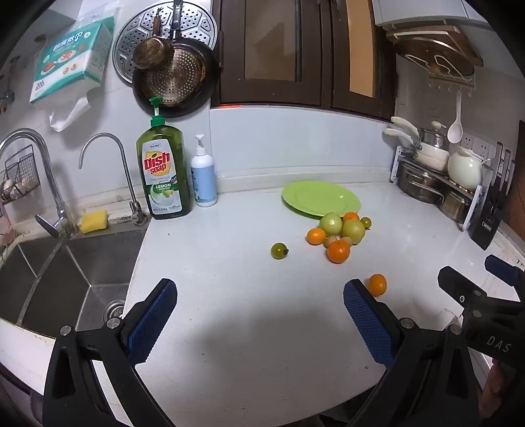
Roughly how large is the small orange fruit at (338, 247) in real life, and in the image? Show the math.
True size ≈ 4.1 cm
Endpoints: (338, 239), (338, 263)
Size in the image = 263 - 239 = 24 px
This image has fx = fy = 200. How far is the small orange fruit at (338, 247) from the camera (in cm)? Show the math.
Distance from the camera = focal length × true size / size in the image = 200 × 4.1 / 24 = 34.2 cm
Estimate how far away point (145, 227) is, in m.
0.467
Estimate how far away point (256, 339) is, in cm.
22.8
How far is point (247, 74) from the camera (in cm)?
50.3
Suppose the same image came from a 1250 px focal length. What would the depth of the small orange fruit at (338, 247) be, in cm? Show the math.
Distance from the camera = focal length × true size / size in the image = 1250 × 4.1 / 24 = 213.5 cm
